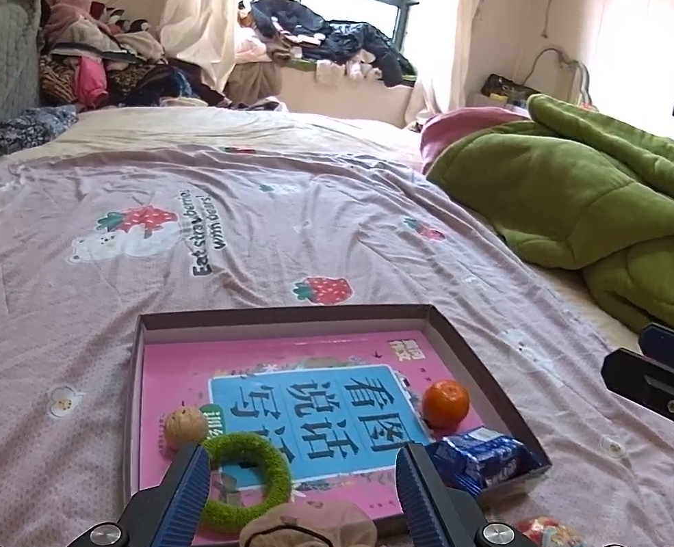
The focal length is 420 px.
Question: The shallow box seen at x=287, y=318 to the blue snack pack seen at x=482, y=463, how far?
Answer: 22.9 centimetres

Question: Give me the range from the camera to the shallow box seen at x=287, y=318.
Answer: 40.5 centimetres

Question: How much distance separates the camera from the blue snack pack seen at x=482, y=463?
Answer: 24.9 centimetres

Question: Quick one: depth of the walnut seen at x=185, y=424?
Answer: 25.9 centimetres

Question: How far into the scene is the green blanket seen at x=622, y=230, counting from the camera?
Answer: 61.2 centimetres

